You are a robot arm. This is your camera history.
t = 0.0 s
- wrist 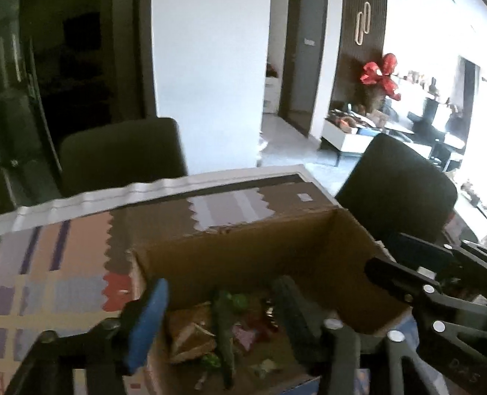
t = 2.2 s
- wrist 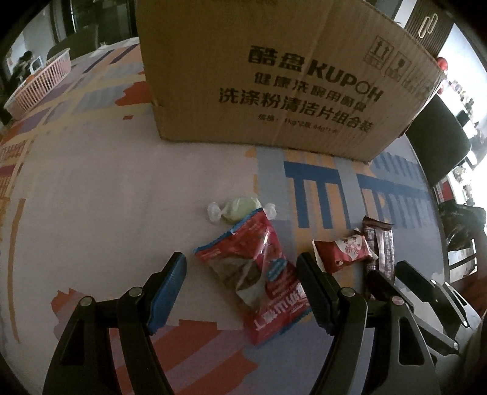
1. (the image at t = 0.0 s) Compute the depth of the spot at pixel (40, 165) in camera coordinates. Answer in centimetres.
about 108.0 centimeters
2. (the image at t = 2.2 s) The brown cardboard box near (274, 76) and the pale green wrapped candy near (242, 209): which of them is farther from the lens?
the pale green wrapped candy
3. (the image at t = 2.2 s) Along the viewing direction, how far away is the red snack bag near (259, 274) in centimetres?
about 11.0 centimeters
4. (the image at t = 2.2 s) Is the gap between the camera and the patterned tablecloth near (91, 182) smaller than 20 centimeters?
yes
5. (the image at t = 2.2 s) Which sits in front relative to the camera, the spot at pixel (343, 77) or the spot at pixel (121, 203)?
the spot at pixel (343, 77)
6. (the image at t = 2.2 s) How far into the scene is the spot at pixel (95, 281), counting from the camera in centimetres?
about 10.3 centimeters
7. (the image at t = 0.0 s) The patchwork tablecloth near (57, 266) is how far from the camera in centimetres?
about 29.6 centimeters
